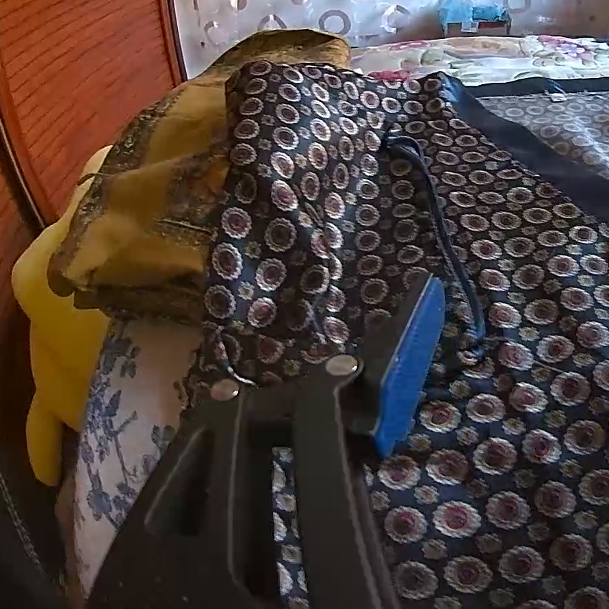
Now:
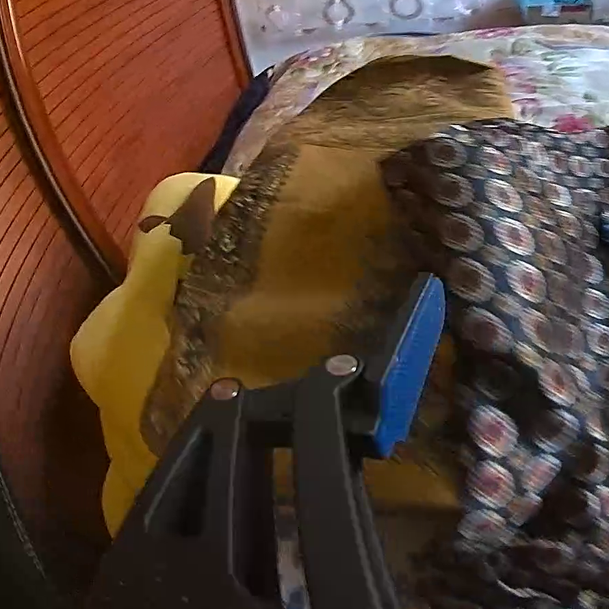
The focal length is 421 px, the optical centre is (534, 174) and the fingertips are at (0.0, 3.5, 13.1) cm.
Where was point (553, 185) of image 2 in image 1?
[356, 116]
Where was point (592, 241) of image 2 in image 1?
[374, 151]
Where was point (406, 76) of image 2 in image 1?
[275, 46]
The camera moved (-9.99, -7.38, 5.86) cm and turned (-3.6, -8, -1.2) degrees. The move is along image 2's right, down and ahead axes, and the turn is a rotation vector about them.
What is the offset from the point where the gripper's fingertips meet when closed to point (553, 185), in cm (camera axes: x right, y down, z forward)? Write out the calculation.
Same point in image 1: (356, 116)
Lens distortion: too large to triangulate
Depth by eye ≈ 21.8 cm
Right of the camera = (x - centre x) * depth / focal length = (553 - 534) * 21.8 / 421 = 1.0 cm
Down from the camera = (y - centre y) * depth / focal length = (185 - 174) * 21.8 / 421 = 0.6 cm
Offset = (right, down, depth) - fingertips = (1.0, 0.6, 21.8) - (0.0, 3.5, 13.1) = (1.0, -2.9, 8.7) cm
Between the fingers? no
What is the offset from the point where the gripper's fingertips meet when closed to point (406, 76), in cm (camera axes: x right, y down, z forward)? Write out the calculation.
Same point in image 1: (275, 46)
Lens distortion: too large to triangulate
Depth by eye ≈ 28.0 cm
Right of the camera ≈ -9.0 cm
Down from the camera ≈ -6.9 cm
Offset = (right, down, depth) - fingertips = (-9.0, -6.9, 28.0) - (0.0, 3.5, 13.1) = (-9.0, -10.4, 14.9) cm
Between the fingers? no
